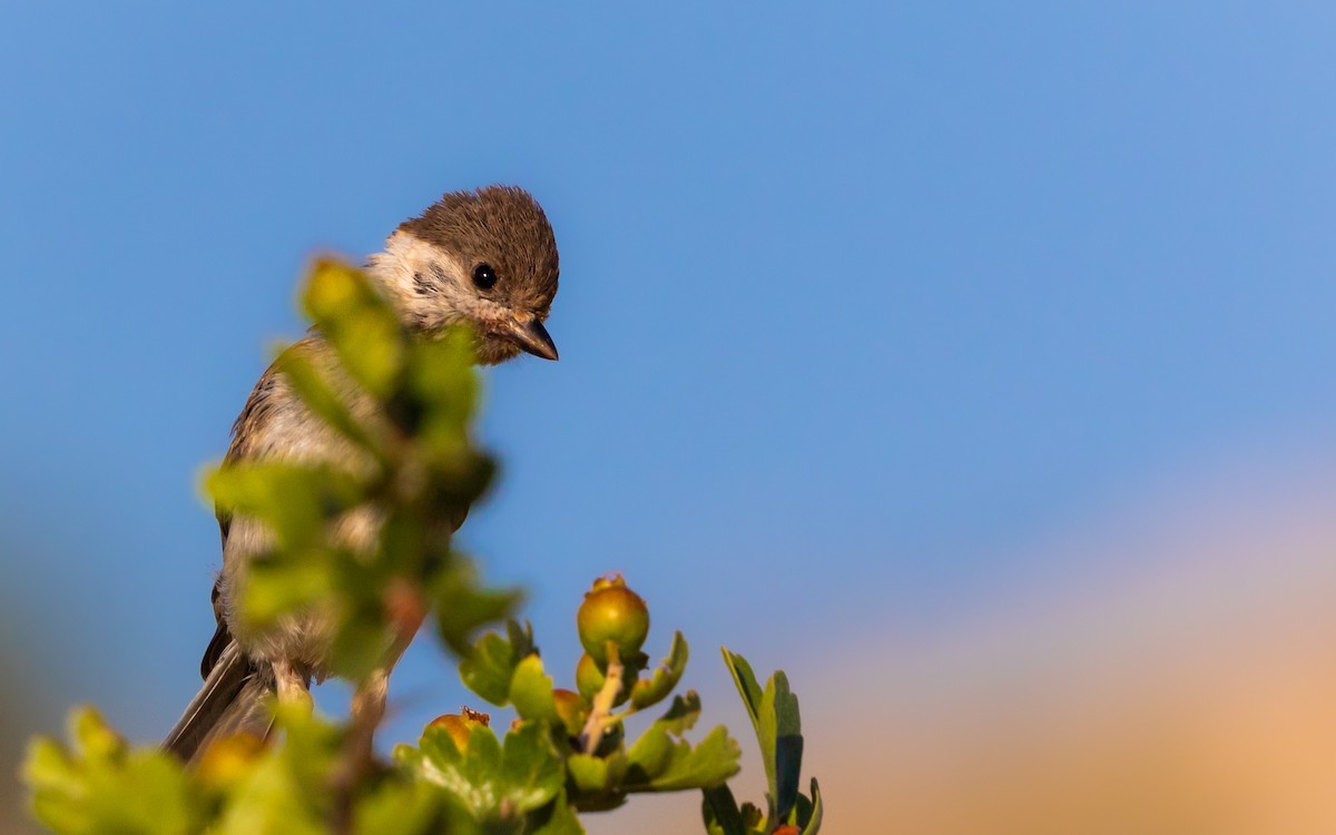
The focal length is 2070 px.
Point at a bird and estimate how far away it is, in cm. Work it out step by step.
Position in the image: (428, 298)
Edge pixels: (183, 759), (512, 186)
Size in the image = sqrt((512 - 183)**2 + (759 - 186)**2) = 661 px
Actual size ~ 10.5 cm
Depth = focal length * actual size / size in the image = 2070 * 10.5 / 661 = 32.9 cm
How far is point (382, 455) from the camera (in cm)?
14.6
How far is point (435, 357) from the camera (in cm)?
14.6
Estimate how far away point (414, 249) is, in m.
0.350
